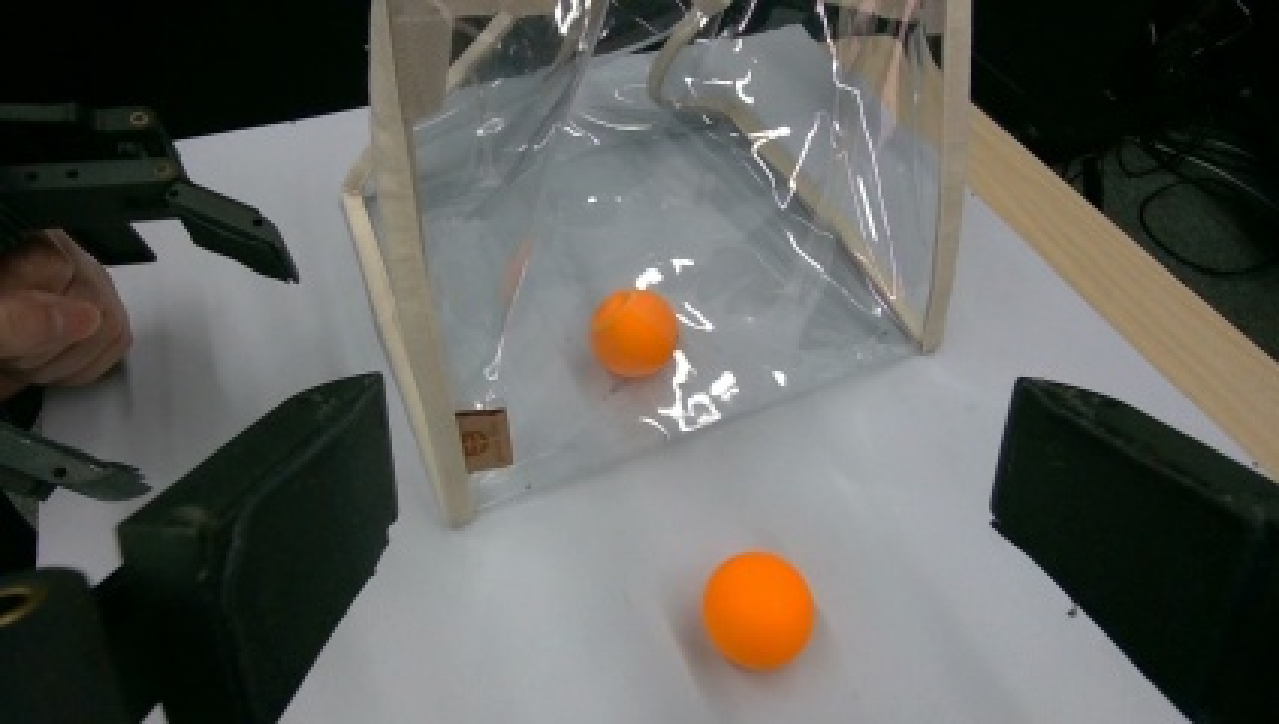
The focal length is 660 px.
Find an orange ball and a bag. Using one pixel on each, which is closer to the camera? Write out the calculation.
Orange ball: pixel (758, 598), depth ≈ 22.4 cm
Bag: pixel (698, 155), depth ≈ 40.7 cm
Compare the depths: 22.4 < 40.7
Closer to the camera: orange ball
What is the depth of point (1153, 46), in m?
1.343
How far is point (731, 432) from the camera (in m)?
0.299
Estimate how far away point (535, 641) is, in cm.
24.3
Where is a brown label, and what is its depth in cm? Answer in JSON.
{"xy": [481, 423], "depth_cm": 23.5}
